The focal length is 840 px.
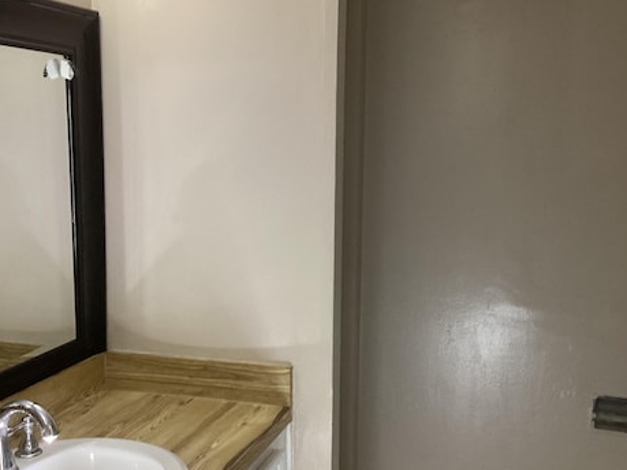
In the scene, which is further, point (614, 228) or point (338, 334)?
point (614, 228)

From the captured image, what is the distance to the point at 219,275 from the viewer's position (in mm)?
2196

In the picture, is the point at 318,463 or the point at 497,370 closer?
the point at 318,463

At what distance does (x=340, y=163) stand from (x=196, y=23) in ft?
1.67

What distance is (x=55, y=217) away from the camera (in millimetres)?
2068

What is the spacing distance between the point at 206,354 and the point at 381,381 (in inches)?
42.2

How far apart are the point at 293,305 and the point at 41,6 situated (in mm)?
942

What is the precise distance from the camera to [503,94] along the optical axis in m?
2.86

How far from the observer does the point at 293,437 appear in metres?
2.21

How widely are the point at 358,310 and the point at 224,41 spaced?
130cm

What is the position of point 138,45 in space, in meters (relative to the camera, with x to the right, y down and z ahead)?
(-0.45, -0.49, 2.16)

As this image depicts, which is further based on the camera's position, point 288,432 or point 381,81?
point 381,81

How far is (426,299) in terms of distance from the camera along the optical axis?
3.03m

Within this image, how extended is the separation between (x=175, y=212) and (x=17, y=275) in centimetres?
45

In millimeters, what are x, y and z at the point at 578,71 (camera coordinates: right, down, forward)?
(862, -532, 2790)

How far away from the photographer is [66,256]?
2118 millimetres

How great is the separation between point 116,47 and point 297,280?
2.53 feet

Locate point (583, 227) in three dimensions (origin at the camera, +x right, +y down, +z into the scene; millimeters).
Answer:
(904, -25, 2857)

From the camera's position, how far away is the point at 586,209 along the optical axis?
9.35 feet

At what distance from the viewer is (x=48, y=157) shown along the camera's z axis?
2.03 meters

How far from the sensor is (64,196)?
2.09 m
